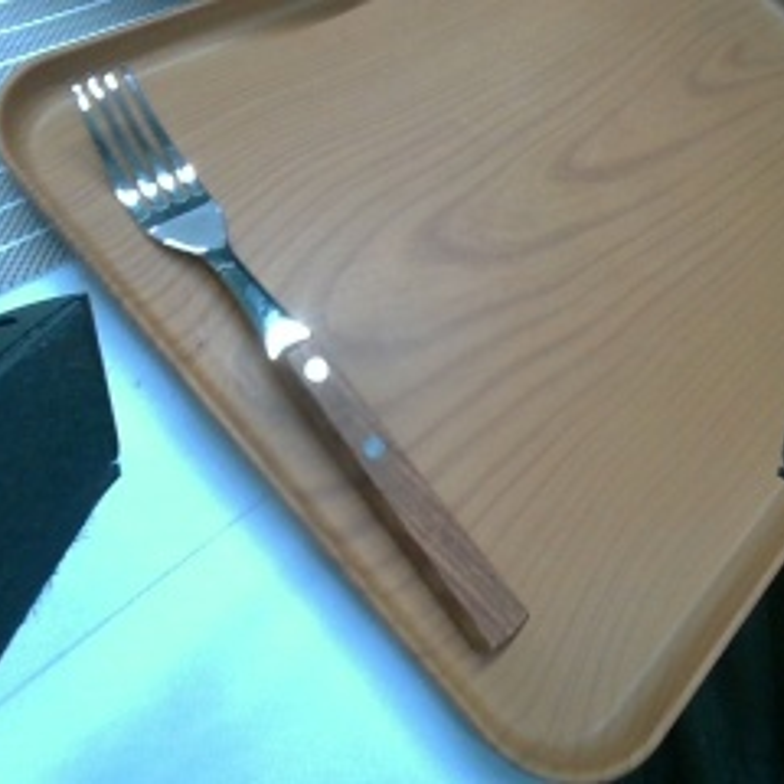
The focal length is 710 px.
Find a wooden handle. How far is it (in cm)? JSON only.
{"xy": [475, 596], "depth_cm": 19.3}
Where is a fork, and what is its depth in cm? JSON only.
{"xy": [158, 187], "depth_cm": 21.8}
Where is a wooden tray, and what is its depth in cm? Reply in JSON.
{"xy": [556, 194], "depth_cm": 26.6}
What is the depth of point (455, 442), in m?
0.211
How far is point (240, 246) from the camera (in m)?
0.219
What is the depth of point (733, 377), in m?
0.253
